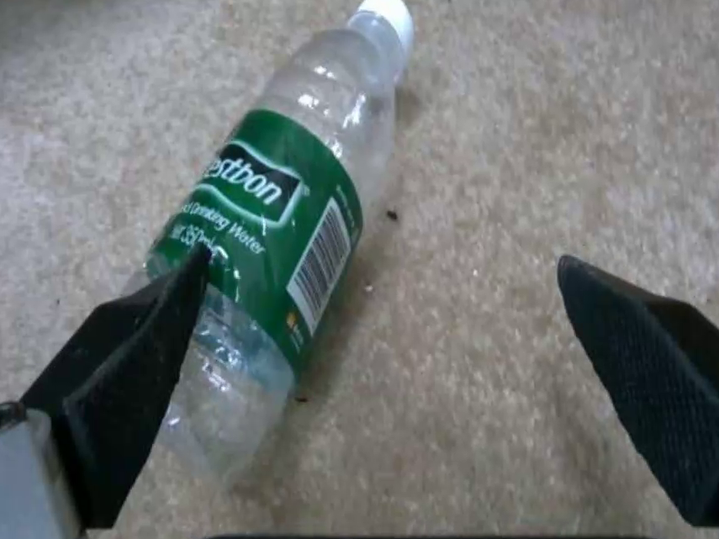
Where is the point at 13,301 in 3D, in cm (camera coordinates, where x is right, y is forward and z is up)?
(-15.8, 18.3, -1.1)

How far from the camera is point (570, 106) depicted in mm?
228

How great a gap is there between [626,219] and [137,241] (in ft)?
0.765

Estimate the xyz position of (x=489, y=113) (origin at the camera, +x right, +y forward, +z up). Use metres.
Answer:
(0.072, 0.227, 0.065)

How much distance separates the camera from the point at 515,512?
139 mm

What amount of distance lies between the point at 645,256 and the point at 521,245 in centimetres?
5.4

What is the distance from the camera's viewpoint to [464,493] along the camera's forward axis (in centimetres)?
14.2

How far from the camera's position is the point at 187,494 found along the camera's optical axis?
143mm

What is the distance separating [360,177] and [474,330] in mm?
66

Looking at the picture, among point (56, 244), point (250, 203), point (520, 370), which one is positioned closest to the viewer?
point (250, 203)

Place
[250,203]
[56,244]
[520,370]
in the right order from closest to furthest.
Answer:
[250,203] < [520,370] < [56,244]

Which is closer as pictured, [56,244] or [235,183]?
[235,183]

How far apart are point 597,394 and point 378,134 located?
4.51 inches

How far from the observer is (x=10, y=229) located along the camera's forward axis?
7.92 inches

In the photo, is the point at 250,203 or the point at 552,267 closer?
the point at 250,203

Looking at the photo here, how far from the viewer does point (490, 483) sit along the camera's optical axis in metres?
0.143

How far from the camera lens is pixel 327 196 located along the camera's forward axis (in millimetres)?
144

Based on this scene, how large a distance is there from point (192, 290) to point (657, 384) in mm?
111

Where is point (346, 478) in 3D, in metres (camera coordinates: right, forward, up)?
(-0.005, 0.145, -0.056)

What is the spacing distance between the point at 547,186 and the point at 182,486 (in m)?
0.189

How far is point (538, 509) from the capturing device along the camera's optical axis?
0.139m

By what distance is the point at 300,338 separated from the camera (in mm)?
136

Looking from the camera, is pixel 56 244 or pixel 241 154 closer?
pixel 241 154
